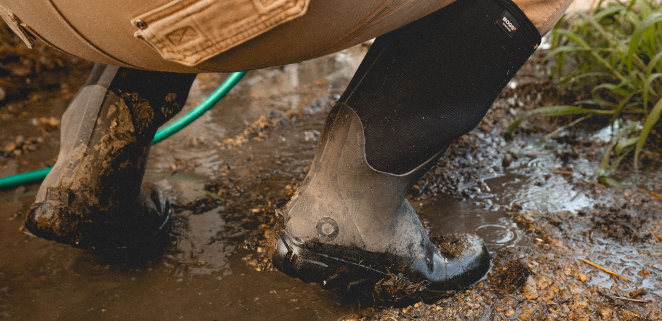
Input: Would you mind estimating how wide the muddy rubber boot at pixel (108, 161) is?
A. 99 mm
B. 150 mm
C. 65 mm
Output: B
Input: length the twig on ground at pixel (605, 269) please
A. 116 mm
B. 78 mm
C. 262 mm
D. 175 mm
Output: B
